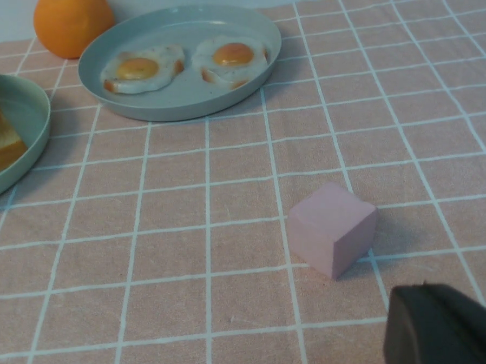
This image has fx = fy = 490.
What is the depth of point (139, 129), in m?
0.412
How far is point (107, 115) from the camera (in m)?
0.432
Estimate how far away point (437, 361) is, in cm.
8.4
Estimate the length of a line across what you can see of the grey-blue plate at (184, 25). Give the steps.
Actual span ≈ 18.7 cm
Opposite edges: (80, 79), (280, 47)
Span in pixels = √((280 − 80)² + (79 − 47)²) = 203 px
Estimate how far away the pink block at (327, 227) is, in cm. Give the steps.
Actual span ≈ 5.1 cm
Opposite edges: (293, 206), (367, 251)
Span in pixels = √((367 − 293)² + (251 − 206)²) = 87 px
Distance from the camera = focal length × actual span ÷ span in pixels = 490 × 5.1 ÷ 87 = 28.7 cm
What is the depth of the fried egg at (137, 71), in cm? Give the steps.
Actual span ≈ 7.8 cm
Opposite edges: (101, 78), (183, 63)
Span in pixels = √((183 − 101)² + (78 − 63)²) = 83 px
Distance from the camera = focal length × actual span ÷ span in pixels = 490 × 7.8 ÷ 83 = 46.0 cm
